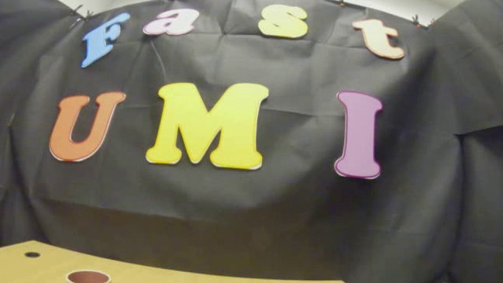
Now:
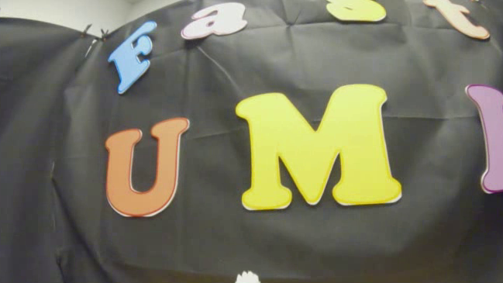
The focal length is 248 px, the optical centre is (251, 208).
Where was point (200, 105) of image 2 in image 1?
[137, 84]
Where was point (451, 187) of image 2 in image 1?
[305, 164]
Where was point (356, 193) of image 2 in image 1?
[226, 158]
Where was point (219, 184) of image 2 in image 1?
[134, 142]
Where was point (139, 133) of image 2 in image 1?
[86, 99]
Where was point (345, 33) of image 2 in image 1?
[262, 45]
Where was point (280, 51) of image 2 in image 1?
[206, 53]
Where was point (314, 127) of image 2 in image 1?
[208, 110]
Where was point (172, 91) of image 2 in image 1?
[121, 71]
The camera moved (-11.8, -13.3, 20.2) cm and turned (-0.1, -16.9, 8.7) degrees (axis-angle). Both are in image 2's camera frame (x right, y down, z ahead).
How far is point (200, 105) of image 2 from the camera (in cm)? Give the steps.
Match in image 1: (137, 84)
Lens distortion: too large to triangulate
Estimated depth ≈ 64.8 cm
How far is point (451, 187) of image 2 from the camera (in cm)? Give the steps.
Match in image 1: (305, 164)
Lens distortion: too large to triangulate
Estimated depth ≈ 42.7 cm
